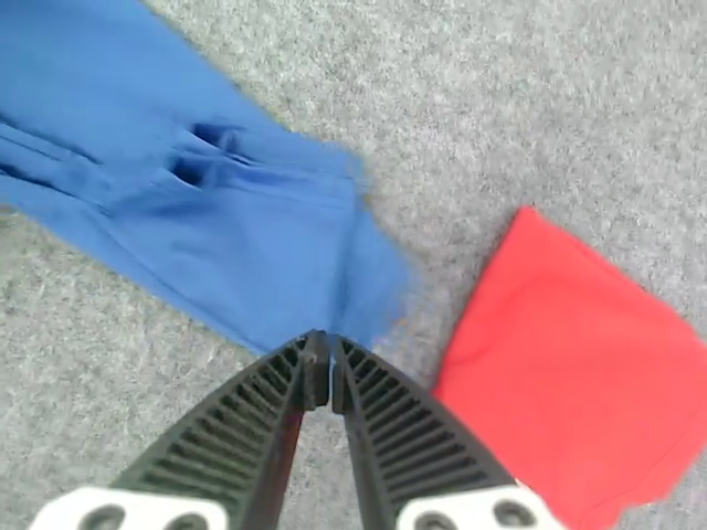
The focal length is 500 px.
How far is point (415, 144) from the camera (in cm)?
29.1
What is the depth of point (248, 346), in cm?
26.6
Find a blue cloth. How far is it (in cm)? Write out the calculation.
Pixel: (136, 154)
Opposite edges: (128, 277), (239, 94)
Apparent size = sqrt((239 - 128)^2 + (277 - 94)^2) = 214 px
Real size: about 11.1 cm
Distance from the camera = focal length * real size / apparent size = 500 * 11.1 / 214 = 25.9 cm
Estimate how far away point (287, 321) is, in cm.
26.2
